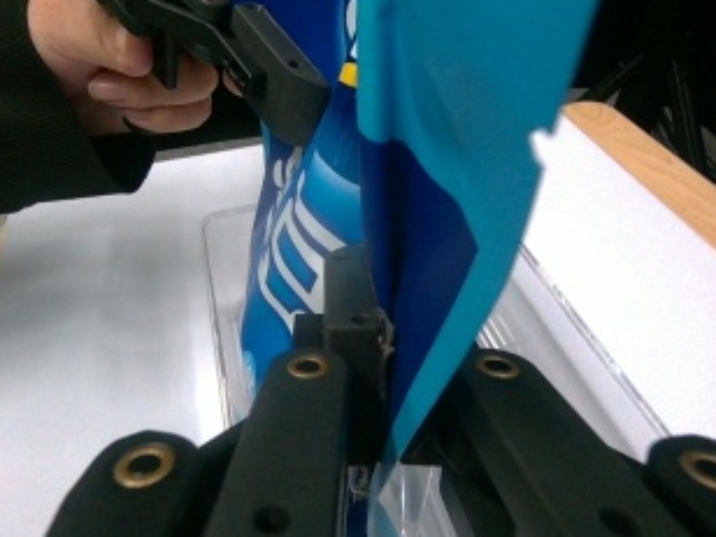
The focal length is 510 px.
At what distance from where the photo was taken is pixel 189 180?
424 millimetres

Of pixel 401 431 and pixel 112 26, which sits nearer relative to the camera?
pixel 401 431

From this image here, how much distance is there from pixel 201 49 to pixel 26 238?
1.036 ft

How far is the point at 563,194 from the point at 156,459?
397 millimetres

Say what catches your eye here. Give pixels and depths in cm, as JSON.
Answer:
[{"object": "pouch", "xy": [435, 184], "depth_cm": 6.5}]

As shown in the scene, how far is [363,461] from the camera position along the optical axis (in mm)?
85

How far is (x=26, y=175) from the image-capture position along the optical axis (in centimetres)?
23.6

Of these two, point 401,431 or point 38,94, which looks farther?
point 38,94

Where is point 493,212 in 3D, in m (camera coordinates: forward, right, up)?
(0.055, 0.014, 0.006)

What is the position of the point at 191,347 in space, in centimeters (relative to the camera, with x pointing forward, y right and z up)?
(30.8, -10.4, -4.9)

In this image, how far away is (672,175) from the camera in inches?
17.43

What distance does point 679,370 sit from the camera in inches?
11.63

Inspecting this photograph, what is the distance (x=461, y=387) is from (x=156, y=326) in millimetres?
285

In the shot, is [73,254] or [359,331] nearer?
[359,331]

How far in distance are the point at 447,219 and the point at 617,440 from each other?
255 mm

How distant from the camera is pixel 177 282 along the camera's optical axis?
345 millimetres

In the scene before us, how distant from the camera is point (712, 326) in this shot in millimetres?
316

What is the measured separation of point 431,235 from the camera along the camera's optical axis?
0.07 meters
